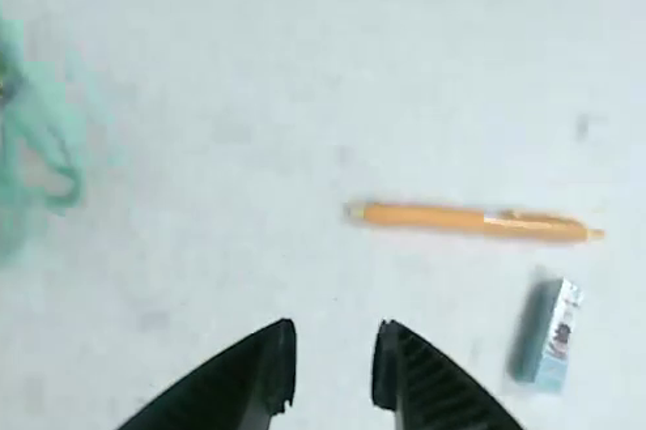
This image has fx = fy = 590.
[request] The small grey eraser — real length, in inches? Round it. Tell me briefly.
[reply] 3 inches or so.
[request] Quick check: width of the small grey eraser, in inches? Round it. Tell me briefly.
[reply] Something like 1 inch.
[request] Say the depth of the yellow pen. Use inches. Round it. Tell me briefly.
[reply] About 13 inches.
